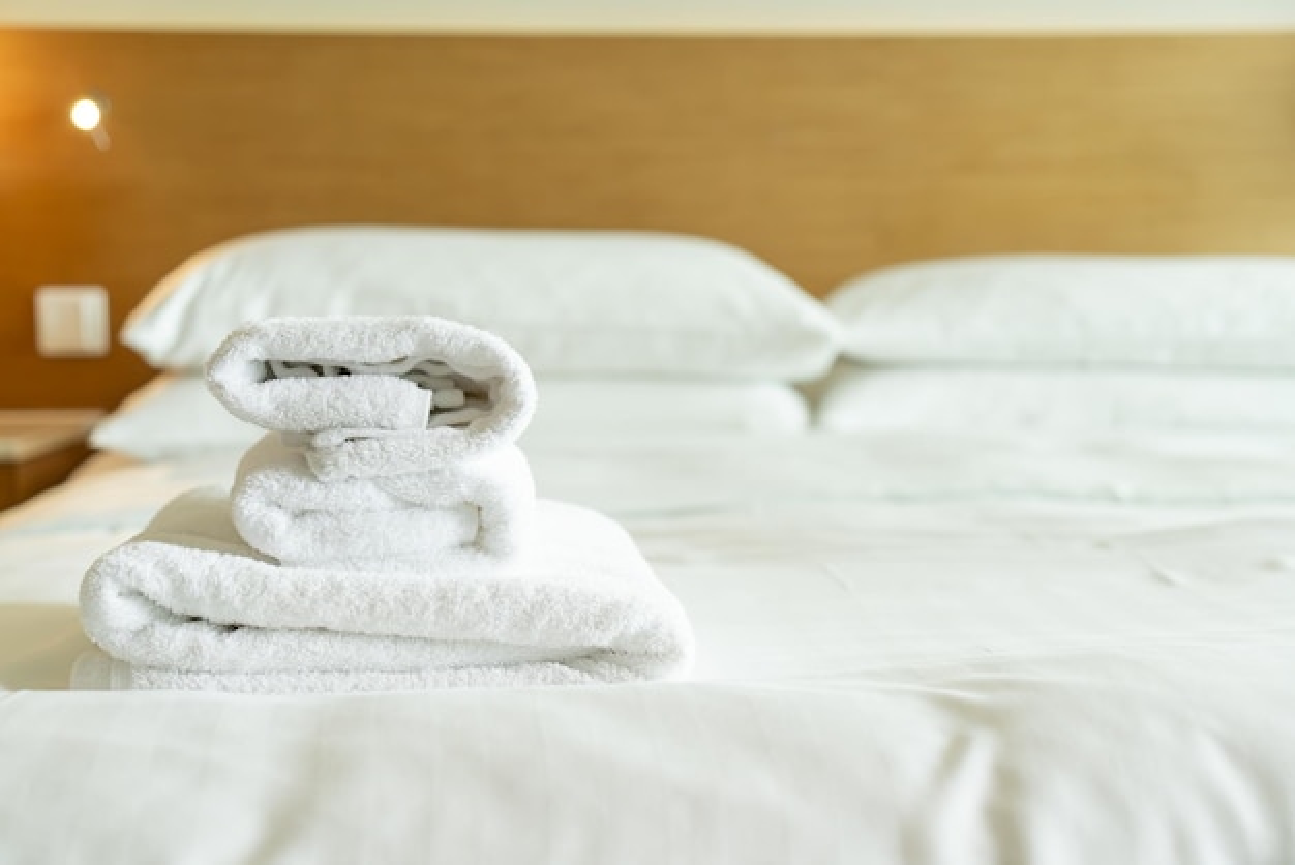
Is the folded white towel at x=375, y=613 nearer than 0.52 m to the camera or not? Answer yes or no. no
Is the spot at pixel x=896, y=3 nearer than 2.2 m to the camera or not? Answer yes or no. no
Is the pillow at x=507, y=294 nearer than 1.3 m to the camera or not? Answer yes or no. no
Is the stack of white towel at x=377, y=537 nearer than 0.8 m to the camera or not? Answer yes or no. no
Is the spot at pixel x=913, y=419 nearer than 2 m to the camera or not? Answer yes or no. no
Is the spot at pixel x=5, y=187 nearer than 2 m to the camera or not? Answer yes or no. no
